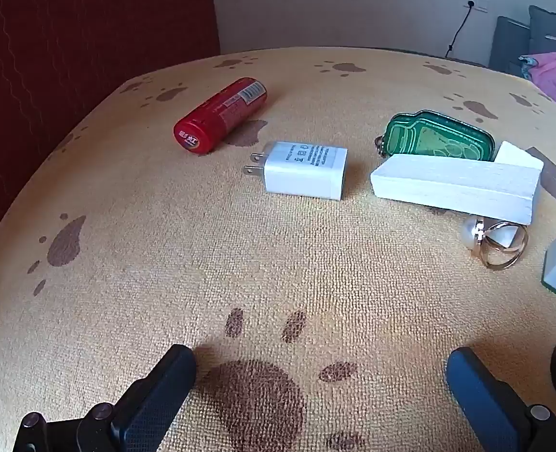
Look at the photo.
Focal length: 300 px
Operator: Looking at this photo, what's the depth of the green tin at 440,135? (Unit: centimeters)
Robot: 14.5 centimeters
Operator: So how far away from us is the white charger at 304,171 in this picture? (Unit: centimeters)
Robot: 15.6 centimeters
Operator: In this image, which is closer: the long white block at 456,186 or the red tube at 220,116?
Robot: the long white block
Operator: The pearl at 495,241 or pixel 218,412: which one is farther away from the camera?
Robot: the pearl at 495,241
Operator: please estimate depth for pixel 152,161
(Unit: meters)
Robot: 0.220 meters
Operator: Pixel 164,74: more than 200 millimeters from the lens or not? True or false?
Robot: true
